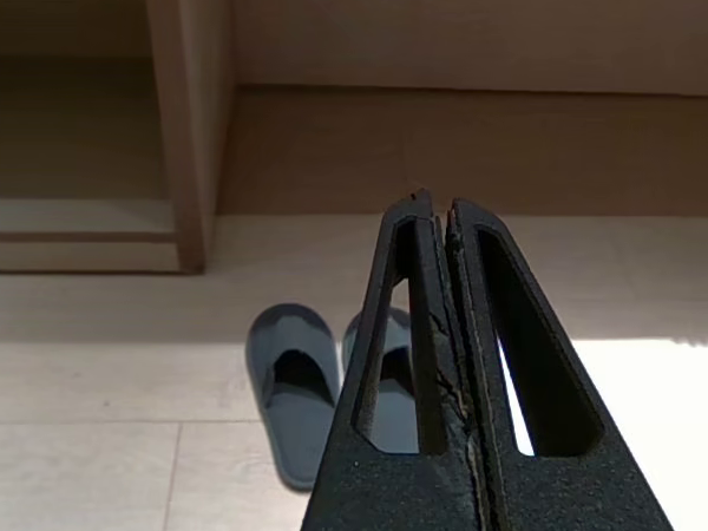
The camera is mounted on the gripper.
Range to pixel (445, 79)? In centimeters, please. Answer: Roughly 146.0 cm
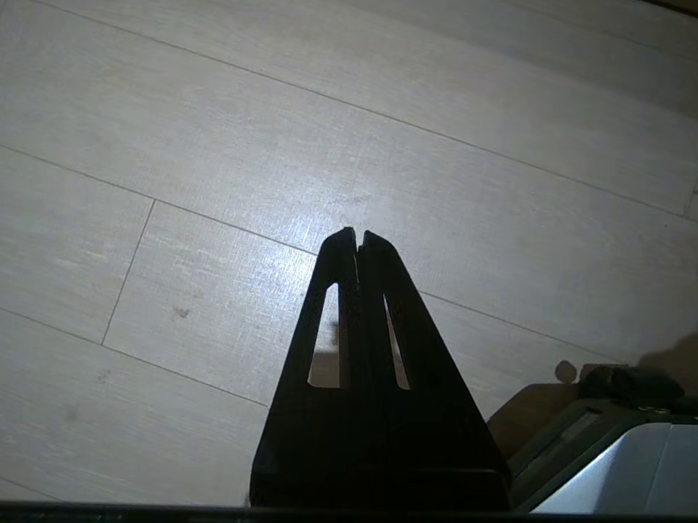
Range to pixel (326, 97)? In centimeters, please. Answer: Roughly 60.3 cm
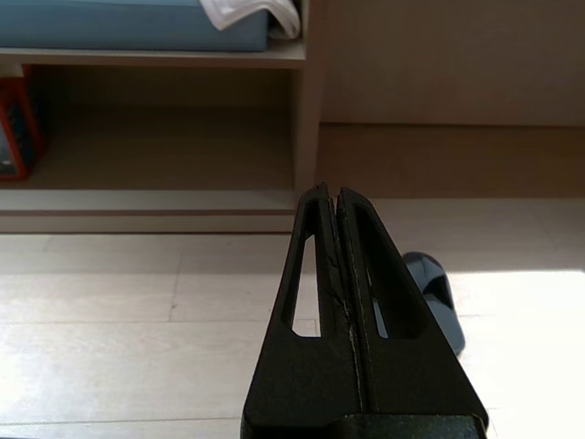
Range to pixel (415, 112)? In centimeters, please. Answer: Roughly 145.4 cm
